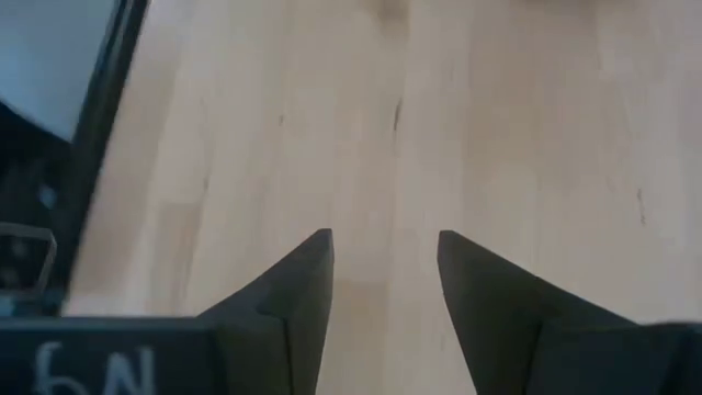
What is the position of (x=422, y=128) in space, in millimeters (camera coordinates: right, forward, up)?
(51, 261, 49)

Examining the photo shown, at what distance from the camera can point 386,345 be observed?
226mm

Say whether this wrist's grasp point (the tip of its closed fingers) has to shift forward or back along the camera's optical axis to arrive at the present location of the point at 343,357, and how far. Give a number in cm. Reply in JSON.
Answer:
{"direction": "forward", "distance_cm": 11.8}

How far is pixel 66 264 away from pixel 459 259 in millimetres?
298

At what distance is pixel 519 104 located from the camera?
258 millimetres

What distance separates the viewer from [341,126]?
0.27 meters

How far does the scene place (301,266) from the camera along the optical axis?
8.2 cm

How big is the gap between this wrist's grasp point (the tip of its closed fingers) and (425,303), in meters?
0.14

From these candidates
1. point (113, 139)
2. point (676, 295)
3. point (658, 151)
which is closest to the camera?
point (676, 295)

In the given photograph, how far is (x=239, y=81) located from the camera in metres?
0.29

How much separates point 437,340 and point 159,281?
0.638 ft

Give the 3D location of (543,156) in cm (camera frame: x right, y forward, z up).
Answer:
(13.2, 24.7, 2.7)

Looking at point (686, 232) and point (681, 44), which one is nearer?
point (686, 232)

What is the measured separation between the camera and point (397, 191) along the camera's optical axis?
25.1cm

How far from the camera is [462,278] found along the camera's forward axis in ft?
0.28

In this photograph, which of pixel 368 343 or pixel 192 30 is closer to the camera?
pixel 368 343

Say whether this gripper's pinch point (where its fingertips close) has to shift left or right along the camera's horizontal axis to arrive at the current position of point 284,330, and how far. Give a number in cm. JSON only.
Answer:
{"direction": "left", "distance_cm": 2.4}

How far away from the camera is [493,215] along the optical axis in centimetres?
24.0

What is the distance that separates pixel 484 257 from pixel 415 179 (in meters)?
0.17

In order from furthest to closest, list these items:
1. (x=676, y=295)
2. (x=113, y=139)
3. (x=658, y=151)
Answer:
(x=113, y=139) > (x=658, y=151) > (x=676, y=295)

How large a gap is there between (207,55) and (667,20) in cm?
35.5

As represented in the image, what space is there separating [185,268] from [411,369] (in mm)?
168

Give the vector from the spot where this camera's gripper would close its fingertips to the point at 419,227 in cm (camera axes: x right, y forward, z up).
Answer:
(3.5, 13.4, -0.3)

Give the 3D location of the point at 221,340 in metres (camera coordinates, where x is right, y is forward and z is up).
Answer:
(-0.016, 0.044, -0.018)

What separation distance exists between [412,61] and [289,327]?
0.25m

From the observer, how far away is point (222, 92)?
0.29 m

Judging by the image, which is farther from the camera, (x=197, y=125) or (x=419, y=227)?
(x=197, y=125)
